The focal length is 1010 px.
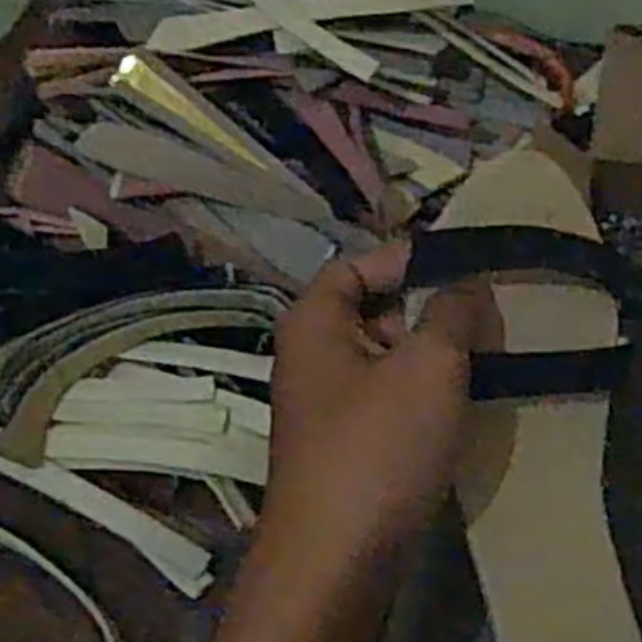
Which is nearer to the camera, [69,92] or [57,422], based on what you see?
[57,422]

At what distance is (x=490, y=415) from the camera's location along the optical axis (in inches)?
14.27

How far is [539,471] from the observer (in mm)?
361

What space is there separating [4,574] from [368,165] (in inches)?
10.19

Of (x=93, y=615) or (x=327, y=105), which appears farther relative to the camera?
(x=327, y=105)

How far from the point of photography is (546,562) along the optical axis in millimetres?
351

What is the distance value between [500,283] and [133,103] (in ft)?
0.867

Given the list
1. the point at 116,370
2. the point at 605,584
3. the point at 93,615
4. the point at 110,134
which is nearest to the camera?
the point at 605,584

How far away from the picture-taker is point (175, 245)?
0.513m

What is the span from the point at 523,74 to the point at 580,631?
13.02 inches

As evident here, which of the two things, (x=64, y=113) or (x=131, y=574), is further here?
(x=64, y=113)

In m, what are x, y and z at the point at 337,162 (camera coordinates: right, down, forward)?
(0.009, -0.082, 0.523)

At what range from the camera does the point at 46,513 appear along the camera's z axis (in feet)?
1.503

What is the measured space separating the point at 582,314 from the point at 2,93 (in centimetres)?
39.6

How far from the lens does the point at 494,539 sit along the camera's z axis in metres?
0.349

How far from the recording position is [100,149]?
53.9cm

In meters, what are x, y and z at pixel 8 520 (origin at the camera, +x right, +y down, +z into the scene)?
(-0.138, 0.088, 0.464)

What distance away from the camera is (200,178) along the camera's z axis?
526 mm

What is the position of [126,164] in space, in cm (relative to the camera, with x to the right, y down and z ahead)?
(-10.1, -8.2, 53.4)

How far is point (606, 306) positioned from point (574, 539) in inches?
3.43

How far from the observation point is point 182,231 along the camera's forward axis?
1.695 ft

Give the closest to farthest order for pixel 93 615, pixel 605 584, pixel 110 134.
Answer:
1. pixel 605 584
2. pixel 93 615
3. pixel 110 134

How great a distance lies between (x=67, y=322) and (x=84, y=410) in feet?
0.135
